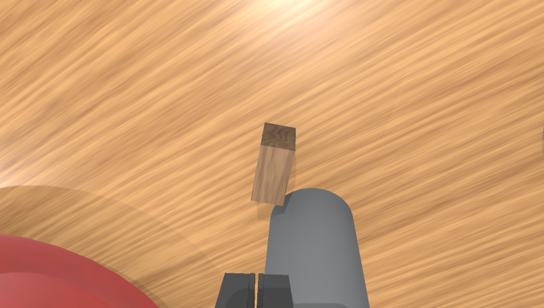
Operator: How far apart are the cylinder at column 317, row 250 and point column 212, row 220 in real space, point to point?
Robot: The actual distance between the cylinder at column 317, row 250 and point column 212, row 220 is close to 0.085 metres.
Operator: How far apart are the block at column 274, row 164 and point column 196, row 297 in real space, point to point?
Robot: The actual distance between the block at column 274, row 164 and point column 196, row 297 is close to 0.139 metres.
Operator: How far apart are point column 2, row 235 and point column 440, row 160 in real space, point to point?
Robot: The actual distance between point column 2, row 235 and point column 440, row 160 is close to 0.256 metres.
